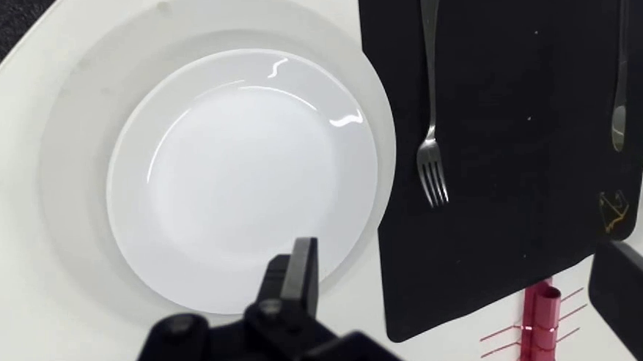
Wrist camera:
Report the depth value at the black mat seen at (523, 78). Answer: Depth: 46 centimetres.
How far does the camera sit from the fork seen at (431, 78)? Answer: That's 41 centimetres.
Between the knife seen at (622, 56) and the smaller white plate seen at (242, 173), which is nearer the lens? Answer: The smaller white plate is closer to the camera.
